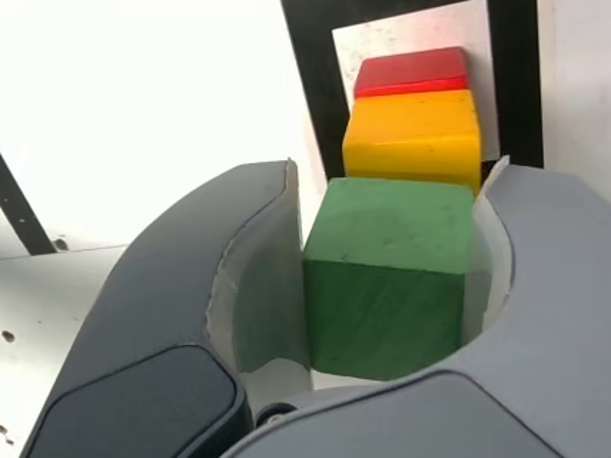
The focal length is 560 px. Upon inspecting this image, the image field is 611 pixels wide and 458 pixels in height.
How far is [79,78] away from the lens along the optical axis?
0.26 meters

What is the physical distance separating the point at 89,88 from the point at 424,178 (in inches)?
6.91

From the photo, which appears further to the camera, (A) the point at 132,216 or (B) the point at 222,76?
(A) the point at 132,216

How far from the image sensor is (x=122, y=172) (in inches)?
11.28

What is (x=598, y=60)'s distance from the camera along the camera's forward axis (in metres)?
0.22

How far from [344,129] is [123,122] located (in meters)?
0.11

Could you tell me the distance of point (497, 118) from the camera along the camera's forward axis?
23.8 centimetres

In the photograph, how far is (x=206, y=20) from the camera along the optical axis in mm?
236

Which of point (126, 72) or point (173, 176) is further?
point (173, 176)

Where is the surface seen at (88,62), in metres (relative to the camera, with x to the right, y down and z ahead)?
(-0.101, -0.077, 0.255)

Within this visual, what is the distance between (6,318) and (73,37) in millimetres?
209

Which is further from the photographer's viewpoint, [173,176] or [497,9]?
[173,176]

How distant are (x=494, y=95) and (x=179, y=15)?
0.451 feet

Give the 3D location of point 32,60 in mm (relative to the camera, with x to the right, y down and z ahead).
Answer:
(-130, -80, 260)

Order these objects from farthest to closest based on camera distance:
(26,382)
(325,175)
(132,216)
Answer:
1. (26,382)
2. (132,216)
3. (325,175)

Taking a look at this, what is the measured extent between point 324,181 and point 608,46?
5.13 inches

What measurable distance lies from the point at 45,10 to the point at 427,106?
0.18 meters

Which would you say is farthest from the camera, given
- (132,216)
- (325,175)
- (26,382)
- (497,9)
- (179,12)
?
(26,382)

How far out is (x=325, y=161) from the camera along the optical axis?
26.3 centimetres

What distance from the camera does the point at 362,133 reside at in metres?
0.17

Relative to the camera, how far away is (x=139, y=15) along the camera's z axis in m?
0.24

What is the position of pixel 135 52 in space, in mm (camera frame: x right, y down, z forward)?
(-77, -80, 249)

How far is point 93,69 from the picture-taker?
257mm
